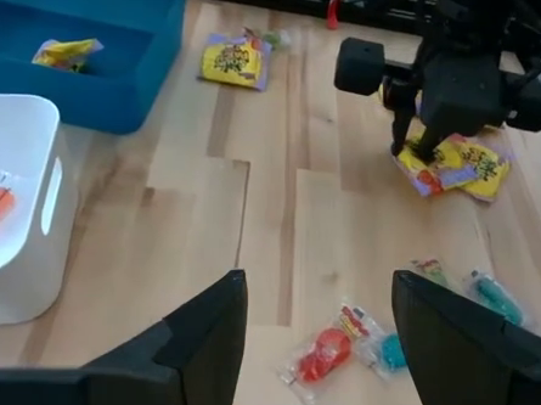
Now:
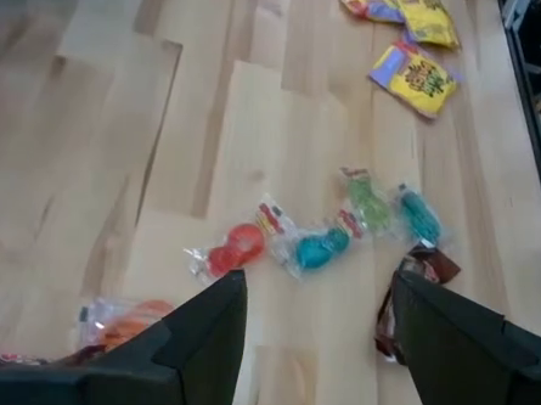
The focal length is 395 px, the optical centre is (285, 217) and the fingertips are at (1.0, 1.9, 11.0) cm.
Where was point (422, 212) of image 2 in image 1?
[500, 297]
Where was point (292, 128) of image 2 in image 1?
[358, 227]
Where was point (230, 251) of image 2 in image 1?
[319, 358]
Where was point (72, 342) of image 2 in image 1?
out of view
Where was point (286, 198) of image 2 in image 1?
[363, 298]
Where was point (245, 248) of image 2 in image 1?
[333, 354]
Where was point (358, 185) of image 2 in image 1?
[431, 277]
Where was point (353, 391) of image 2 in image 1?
out of view
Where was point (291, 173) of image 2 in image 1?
[364, 272]
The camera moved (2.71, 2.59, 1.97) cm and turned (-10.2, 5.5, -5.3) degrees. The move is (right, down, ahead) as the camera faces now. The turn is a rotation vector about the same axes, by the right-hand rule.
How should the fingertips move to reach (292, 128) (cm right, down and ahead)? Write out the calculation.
Same point in image 1: (358, 227)
Lens distortion: small
Without the rotation = (358, 227) rotated by (10.2, -5.5, 5.3) degrees = (322, 162)
Shift in y = 162 - 128 = 34 px
Pixels from centre = 162 - 217 = -55 px
Depth = (focal length × move down - pixels from centre × move ahead) / shift = (395 × 2.59 - (-55) × 1.97) / 34 = (1023.05 - (-108.35)) / 34 = 1131.4 / 34 = 33.3 cm
Right of the camera = (x - centre x) × depth / focal length = (292 - 285) × 33.3 / 395 = 0.6 cm
Down from the camera = (y - centre y) × depth / focal length = (128 - 217) × 33.3 / 395 = -7.5 cm
From the fingertips = (right, down, depth) - fingertips = (0.6, -7.5, 33.3) - (1.0, 1.9, 11.0) = (-0.4, -9.4, 22.3) cm
Between the fingers? no
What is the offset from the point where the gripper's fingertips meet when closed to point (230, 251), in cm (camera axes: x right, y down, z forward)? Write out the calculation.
Same point in image 1: (319, 358)
Lens distortion: small
Without the rotation = (319, 358) rotated by (10.2, -5.5, 5.3) degrees = (271, 283)
Shift in x = 271 - 230 = 41 px
Pixels from centre = 271 - 285 = -14 px
Depth = (focal length × move right - pixels from centre × move ahead) / shift = (395 × 2.71 - (-14) × 1.97) / 41 = (1070.45 - (-27.58)) / 41 = 1098.03 / 41 = 26.8 cm
Right of the camera = (x - centre x) × depth / focal length = (230 - 285) × 26.8 / 395 = -3.7 cm
Down from the camera = (y - centre y) × depth / focal length = (251 - 217) × 26.8 / 395 = 2.3 cm
From the fingertips = (right, down, depth) - fingertips = (-3.7, 2.3, 26.8) - (1.0, 1.9, 11.0) = (-4.7, 0.4, 15.8) cm
Between the fingers? no
